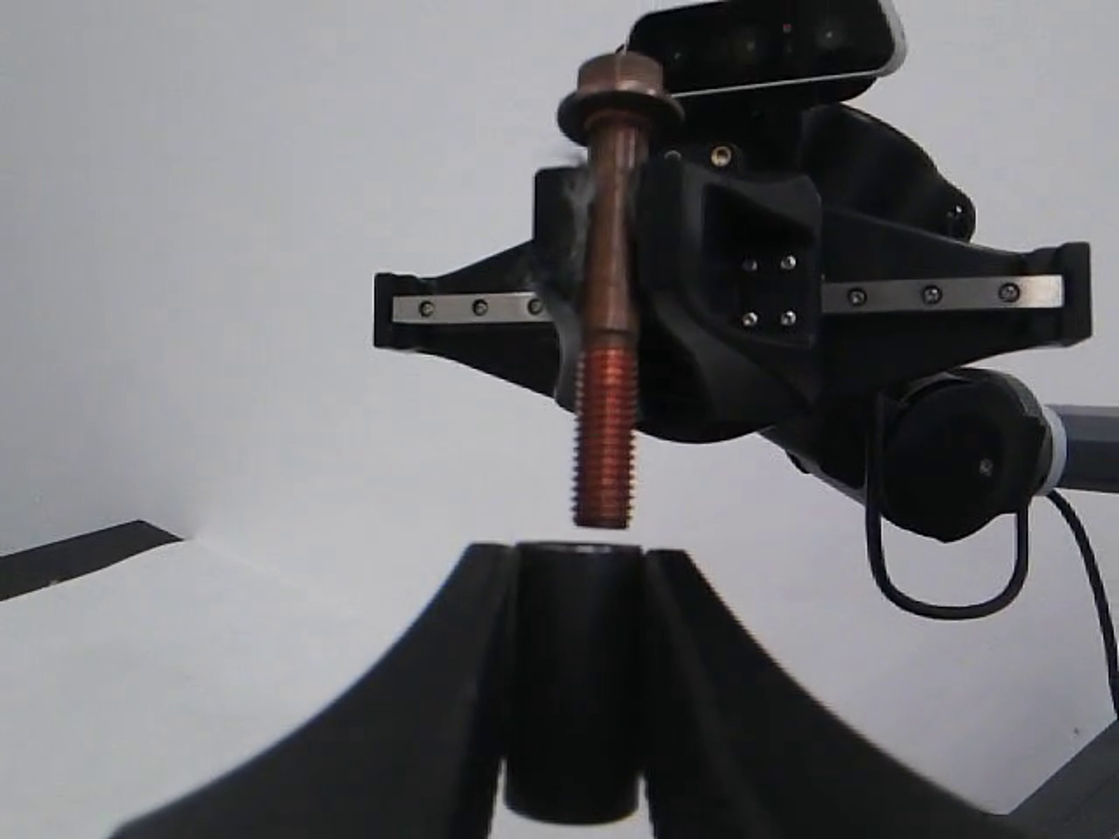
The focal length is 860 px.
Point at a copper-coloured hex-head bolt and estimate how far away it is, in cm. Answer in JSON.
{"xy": [619, 104], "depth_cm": 13.5}
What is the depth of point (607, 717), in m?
0.105
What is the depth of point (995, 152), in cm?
58.4
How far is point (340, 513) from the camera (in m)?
0.805
